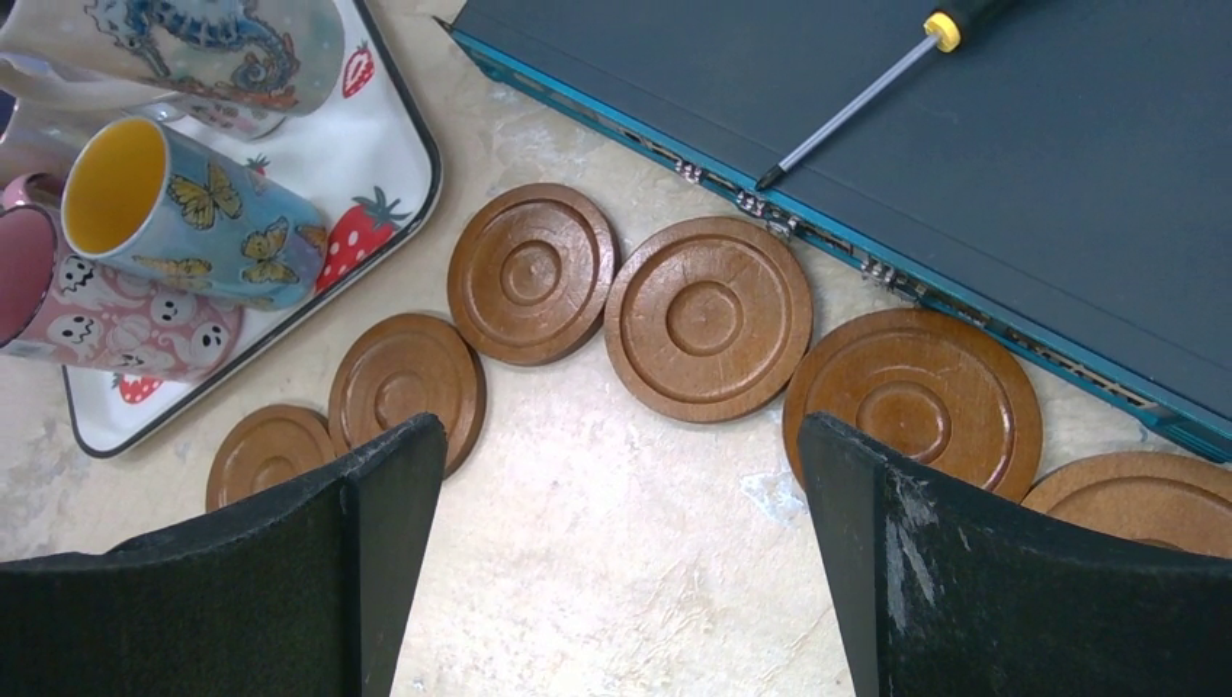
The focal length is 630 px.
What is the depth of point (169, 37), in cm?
30.0
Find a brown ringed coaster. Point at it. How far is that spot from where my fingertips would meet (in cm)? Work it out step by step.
Where the fingertips would meet: at (620, 423), depth: about 15.0 cm
Brown ringed coaster: at (708, 318), depth: about 33.1 cm
Ahead = object depth - fingertip depth = 33.1 - 15.0 = 18.1 cm
Right of the fingertips: about 4.4 cm
Down from the fingertips: about -3.6 cm
Distance = sqrt(ahead^2 + right^2 + down^2) = sqrt(18.1^2 + 4.4^2 + (-3.6)^2) = 19.0 cm
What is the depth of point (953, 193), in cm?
26.6
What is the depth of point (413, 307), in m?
0.40
